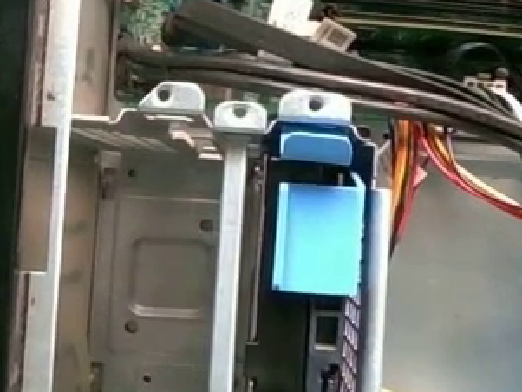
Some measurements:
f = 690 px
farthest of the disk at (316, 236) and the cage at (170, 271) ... the cage
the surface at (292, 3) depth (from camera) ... 24 cm
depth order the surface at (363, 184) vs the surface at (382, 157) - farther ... the surface at (382, 157)
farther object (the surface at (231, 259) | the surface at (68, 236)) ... the surface at (68, 236)
